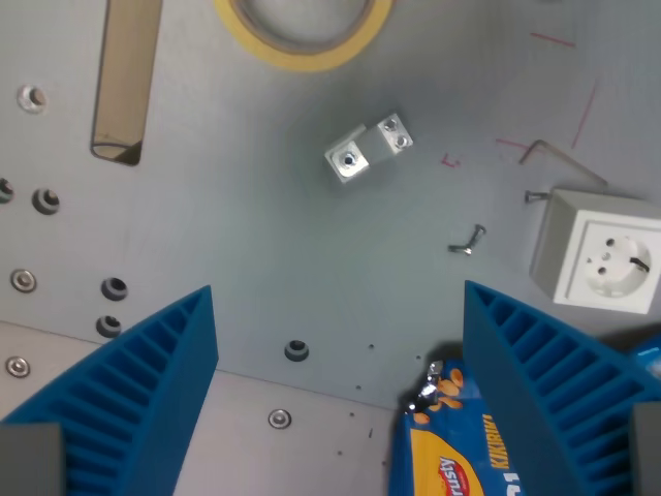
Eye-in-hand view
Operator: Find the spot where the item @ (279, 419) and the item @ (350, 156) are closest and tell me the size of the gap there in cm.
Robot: Approx. 19.4 cm.
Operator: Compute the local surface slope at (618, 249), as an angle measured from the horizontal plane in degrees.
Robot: Approx. 5°.
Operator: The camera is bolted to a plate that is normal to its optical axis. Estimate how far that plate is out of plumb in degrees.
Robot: Approx. 69°.
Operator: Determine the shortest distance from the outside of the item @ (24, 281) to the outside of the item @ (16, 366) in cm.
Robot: Approx. 5.4 cm.
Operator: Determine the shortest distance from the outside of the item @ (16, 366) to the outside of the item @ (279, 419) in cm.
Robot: Approx. 18.3 cm.
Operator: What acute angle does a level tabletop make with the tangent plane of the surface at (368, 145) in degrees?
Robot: Approx. 23°.
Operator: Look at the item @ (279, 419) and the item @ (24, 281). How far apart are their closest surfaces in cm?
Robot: Approx. 19.5 cm.
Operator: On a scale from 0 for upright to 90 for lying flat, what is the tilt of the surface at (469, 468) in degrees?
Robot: Approx. 87°.
